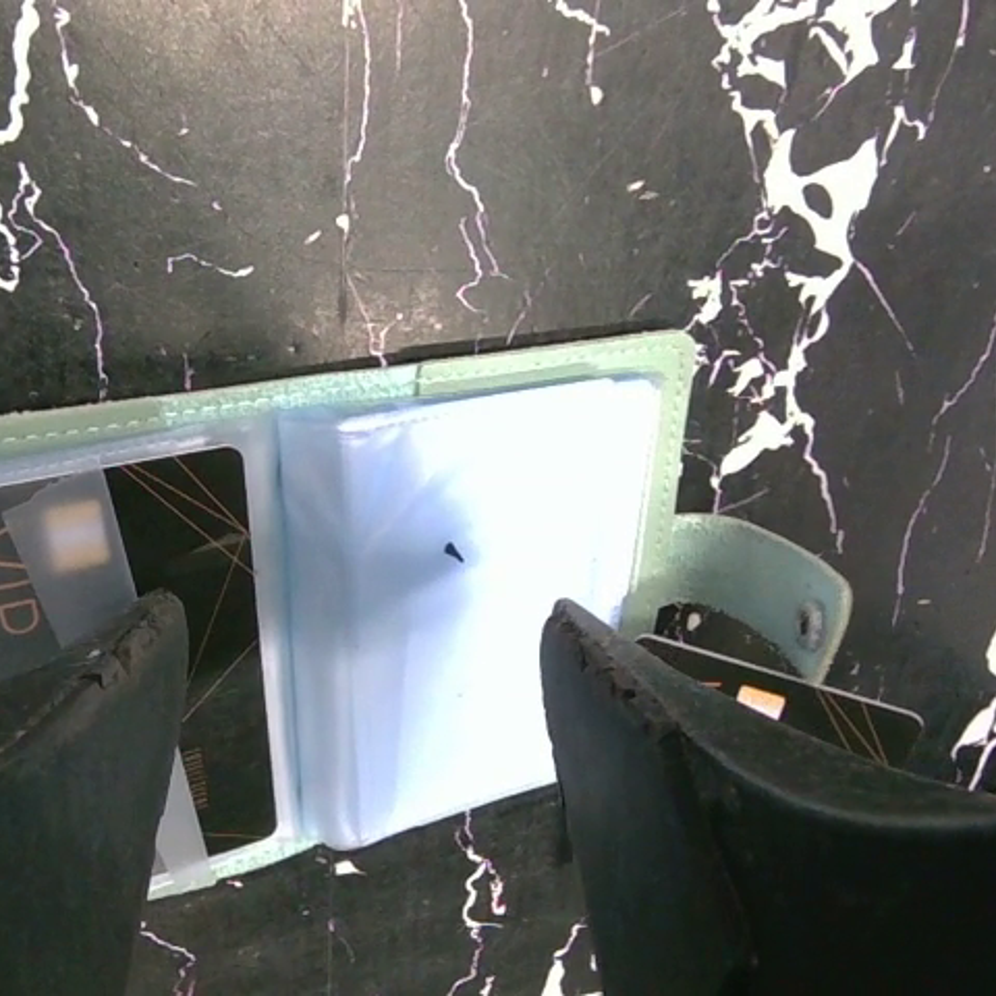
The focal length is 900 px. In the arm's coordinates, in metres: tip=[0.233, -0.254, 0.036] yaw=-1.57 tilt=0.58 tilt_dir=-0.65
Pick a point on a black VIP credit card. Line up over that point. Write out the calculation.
Black VIP credit card: pixel (870, 727)
Spot straight below the gripper: (338, 584)
Gap right in the image ≈ 0.094 m
Gap up in the image ≈ -0.030 m
Image right, in the arm's axes = (cos(yaw), sin(yaw)) = (cos(-1.57), sin(-1.57)) = (0.001, -1.000)
Image up, in the arm's axes = (-sin(yaw), cos(yaw)) = (1.000, 0.001)
Move = gap right × image right + gap up × image up = 0.094 × (0.001, -1.000) + (-0.030) × (1.000, 0.001) = (-0.030, -0.094) m
Target = tip + move = (0.233, -0.254) + (-0.030, -0.094) = (0.203, -0.348) m
Distance to move = √((-0.030)² + (-0.094)²) = 0.099 m
Lined up already (within 0.02 m)? 0.099 ≥ 0.02, so no
